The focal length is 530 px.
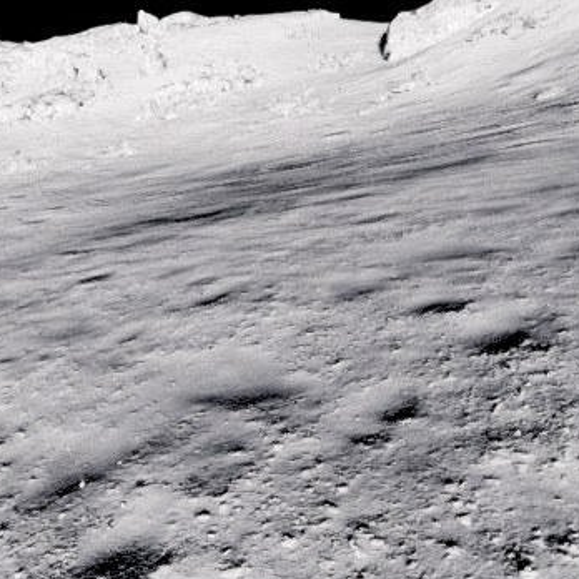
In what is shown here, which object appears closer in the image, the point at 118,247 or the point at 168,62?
the point at 118,247

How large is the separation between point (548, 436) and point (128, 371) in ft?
14.0

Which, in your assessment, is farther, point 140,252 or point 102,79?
point 102,79

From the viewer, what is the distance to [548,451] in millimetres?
3781

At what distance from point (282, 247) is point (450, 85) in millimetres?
30865

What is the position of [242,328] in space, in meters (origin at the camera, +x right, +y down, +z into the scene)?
(-0.64, 0.47, 6.72)

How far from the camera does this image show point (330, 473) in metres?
3.91

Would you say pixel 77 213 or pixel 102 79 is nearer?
pixel 77 213

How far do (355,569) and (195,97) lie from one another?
4788 cm

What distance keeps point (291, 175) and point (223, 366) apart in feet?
52.1

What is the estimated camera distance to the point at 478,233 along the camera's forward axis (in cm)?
873

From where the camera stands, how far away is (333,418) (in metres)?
4.54

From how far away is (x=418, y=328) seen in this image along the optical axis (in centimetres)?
580

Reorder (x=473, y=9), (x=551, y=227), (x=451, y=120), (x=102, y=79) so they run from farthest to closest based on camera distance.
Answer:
1. (x=102, y=79)
2. (x=473, y=9)
3. (x=451, y=120)
4. (x=551, y=227)

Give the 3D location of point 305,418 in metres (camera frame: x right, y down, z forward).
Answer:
(0.09, 1.06, 4.61)

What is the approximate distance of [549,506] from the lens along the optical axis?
11.0 feet

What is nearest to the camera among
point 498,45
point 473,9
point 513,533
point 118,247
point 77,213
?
point 513,533

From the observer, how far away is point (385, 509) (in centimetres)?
351

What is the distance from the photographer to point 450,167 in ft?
52.4

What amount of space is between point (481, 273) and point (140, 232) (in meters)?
10.3

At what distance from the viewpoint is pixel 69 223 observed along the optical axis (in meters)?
18.9

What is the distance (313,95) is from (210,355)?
1566 inches

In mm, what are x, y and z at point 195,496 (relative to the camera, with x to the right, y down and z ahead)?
(-708, 1486, 3899)
